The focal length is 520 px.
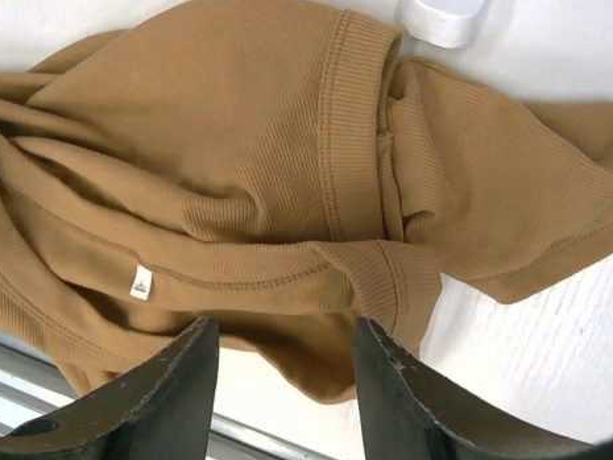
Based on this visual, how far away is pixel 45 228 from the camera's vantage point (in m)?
0.263

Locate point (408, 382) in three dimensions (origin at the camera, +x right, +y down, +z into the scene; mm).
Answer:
(19, 28, 94)

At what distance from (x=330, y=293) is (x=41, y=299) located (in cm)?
15.2

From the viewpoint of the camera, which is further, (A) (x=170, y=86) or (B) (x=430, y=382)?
(A) (x=170, y=86)

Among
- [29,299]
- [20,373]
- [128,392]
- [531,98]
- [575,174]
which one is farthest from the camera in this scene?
[20,373]

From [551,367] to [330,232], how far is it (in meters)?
0.127

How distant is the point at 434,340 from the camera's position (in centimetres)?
25.6

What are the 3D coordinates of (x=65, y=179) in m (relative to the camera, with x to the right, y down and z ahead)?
(-0.124, -0.026, 0.263)

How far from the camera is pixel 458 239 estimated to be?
22.5cm

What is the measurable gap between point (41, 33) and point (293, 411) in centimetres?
24.4

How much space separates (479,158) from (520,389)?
0.383ft

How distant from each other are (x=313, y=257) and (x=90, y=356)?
0.146m

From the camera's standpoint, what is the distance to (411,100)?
0.207 meters

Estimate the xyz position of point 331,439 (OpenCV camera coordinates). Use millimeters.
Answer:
(14, 115, 278)

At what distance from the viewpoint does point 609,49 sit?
21.8 centimetres

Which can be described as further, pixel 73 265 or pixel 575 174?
pixel 73 265

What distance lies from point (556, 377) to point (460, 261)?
8.2 centimetres

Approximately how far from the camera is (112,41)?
24.4cm

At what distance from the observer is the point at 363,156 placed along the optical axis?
20.7 cm

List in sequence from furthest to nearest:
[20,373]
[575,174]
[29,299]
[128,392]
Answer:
1. [20,373]
2. [29,299]
3. [575,174]
4. [128,392]

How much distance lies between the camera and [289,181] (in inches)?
8.34

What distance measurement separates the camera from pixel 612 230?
8.86 inches

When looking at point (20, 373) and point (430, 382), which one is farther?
point (20, 373)
